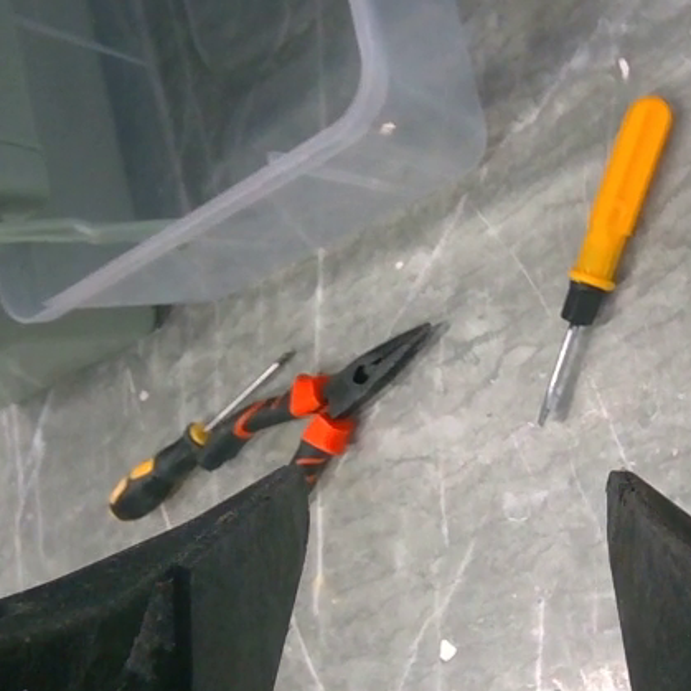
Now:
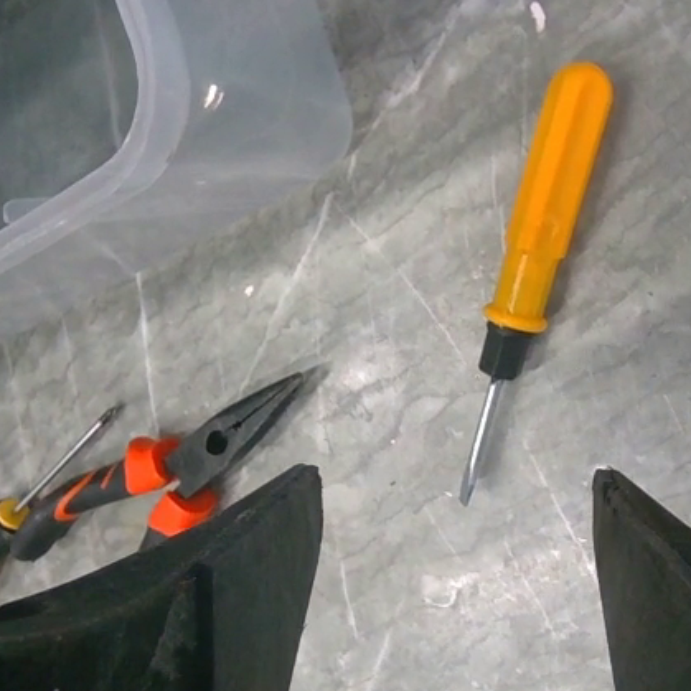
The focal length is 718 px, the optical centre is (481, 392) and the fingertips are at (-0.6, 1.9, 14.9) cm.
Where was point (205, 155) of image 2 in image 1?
[384, 143]
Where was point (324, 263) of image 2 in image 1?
[455, 244]
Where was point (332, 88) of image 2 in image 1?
[476, 115]
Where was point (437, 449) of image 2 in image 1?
[526, 387]
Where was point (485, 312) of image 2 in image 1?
[569, 274]
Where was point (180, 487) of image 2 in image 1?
[329, 410]
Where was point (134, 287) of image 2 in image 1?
[316, 263]
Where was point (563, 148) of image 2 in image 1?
[632, 154]
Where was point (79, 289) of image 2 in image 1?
[278, 259]
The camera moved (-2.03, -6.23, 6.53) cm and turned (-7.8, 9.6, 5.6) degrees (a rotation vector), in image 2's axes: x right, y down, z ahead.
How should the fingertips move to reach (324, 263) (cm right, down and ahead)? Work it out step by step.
Same point in image 1: (455, 244)
Lens distortion: small
Corrected for the turn = (455, 244) rotated by (7.8, -9.6, -5.6) degrees = (309, 143)
Parallax in y = 143 - 263 = -120 px
Pixels from centre = 143 - 392 = -249 px
Depth = (focal length * move down - pixels from centre * move ahead) / parallax = (718 * (-6.23) - (-249) * 6.53) / (-120) = (-4473.14 - (-1625.97)) / (-120) = -2847.17 / (-120) = 23.7 cm
Right of the camera = (x - centre x) * depth / focal length = (324 - 481) * 23.7 / 718 = -5.2 cm
Down from the camera = (y - centre y) * depth / focal length = (263 - 392) * 23.7 / 718 = -4.3 cm
Offset = (right, down, depth) - fingertips = (-5.2, -4.3, 23.7) - (-0.6, 1.9, 14.9) = (-4.6, -6.2, 8.8) cm
Between the fingers? no
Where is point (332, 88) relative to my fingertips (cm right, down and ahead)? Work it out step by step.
Same point in image 1: (476, 115)
Lens distortion: small
Corrected for the turn = (476, 115) rotated by (7.8, -9.6, -5.6) degrees = (315, -3)
Parallax in y = -3 - 88 = -91 px
Pixels from centre = -3 - 392 = -395 px
Depth = (focal length * move down - pixels from centre * move ahead) / parallax = (718 * (-6.23) - (-395) * 6.53) / (-91) = (-4473.14 - (-2579.35)) / (-91) = -1893.79 / (-91) = 20.8 cm
Right of the camera = (x - centre x) * depth / focal length = (332 - 481) * 20.8 / 718 = -4.3 cm
Down from the camera = (y - centre y) * depth / focal length = (88 - 392) * 20.8 / 718 = -8.8 cm
Offset = (right, down, depth) - fingertips = (-4.3, -8.8, 20.8) - (-0.6, 1.9, 14.9) = (-3.7, -10.7, 5.9) cm
Between the fingers? no
